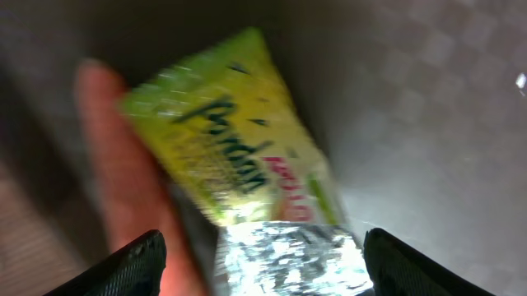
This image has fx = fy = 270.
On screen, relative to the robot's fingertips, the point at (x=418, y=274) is lower.
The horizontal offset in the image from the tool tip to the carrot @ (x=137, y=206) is 0.05 metres left.
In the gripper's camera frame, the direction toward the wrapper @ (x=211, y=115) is up.
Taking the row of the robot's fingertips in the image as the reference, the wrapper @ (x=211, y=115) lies above it.
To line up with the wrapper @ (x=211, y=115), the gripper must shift left.
